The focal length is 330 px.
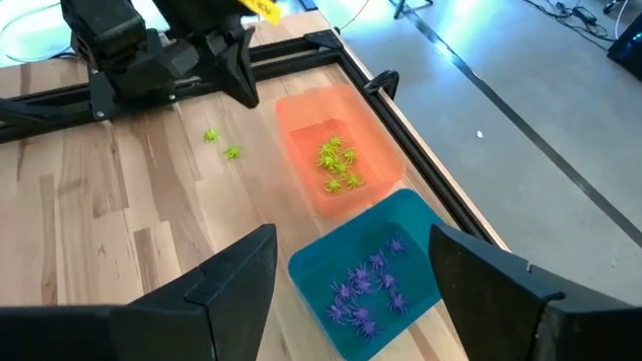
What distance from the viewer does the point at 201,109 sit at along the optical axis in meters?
0.56

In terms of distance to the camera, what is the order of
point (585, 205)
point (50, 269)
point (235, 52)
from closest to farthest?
point (235, 52), point (50, 269), point (585, 205)

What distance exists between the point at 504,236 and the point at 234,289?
1.59 meters

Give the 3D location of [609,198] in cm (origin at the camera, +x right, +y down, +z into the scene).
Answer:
(141.3, 8.8, 157.2)

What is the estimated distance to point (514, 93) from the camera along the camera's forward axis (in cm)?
196.5

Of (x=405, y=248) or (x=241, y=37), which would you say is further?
(x=405, y=248)

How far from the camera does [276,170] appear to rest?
0.49 m

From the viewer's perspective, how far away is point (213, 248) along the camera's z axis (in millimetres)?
422

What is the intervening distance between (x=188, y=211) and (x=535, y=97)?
85.76 inches

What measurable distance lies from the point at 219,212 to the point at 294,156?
13.2 cm

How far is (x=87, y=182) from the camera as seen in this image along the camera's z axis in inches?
18.29

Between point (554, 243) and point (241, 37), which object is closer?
point (241, 37)

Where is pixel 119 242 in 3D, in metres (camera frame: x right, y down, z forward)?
(-0.256, 0.079, 0.418)

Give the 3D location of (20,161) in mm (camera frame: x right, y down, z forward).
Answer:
(-431, -27, 475)

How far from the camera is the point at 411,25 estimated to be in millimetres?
2311

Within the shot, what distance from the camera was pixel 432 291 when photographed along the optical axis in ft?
1.32

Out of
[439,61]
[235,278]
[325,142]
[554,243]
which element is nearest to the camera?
[235,278]

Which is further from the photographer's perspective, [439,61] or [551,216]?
[439,61]

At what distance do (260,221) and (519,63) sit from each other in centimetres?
235.4

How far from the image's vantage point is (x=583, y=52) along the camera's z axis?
7.447 feet

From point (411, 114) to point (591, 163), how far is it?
97.7 centimetres

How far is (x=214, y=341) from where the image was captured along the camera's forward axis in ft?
0.20
